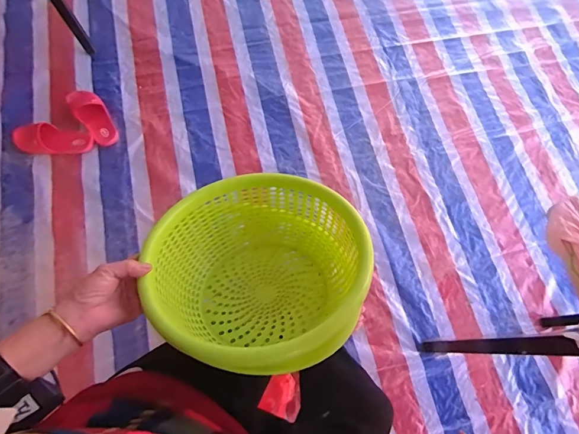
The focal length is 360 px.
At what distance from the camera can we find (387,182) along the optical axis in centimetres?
118.5

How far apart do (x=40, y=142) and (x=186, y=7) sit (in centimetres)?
70.4

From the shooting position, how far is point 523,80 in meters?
1.326

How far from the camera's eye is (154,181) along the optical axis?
1.172m

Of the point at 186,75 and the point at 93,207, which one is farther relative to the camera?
the point at 186,75

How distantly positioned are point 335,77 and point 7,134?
1.035 metres

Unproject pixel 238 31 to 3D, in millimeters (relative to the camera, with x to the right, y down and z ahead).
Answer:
(-182, -684, 1362)

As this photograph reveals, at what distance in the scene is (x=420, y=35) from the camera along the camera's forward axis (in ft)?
4.562

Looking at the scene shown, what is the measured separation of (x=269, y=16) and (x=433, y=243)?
1.049 metres

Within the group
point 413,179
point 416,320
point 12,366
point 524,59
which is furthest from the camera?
point 524,59

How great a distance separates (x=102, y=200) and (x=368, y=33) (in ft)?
3.666

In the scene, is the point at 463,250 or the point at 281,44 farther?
the point at 281,44

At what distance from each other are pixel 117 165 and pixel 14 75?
16.54 inches

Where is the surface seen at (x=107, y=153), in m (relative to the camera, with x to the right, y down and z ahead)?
(-0.550, -0.195, 1.174)

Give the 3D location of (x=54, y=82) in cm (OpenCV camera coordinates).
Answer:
(-73.7, -42.8, 123.7)

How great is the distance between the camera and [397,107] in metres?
1.273

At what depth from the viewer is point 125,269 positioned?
478 millimetres

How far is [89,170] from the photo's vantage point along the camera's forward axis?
1149 millimetres

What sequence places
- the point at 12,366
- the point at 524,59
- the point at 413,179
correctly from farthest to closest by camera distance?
the point at 524,59 → the point at 413,179 → the point at 12,366

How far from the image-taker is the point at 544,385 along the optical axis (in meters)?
0.957

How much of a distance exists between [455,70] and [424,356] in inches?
40.99

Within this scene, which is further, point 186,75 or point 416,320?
point 186,75

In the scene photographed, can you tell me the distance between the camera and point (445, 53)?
1.360 metres
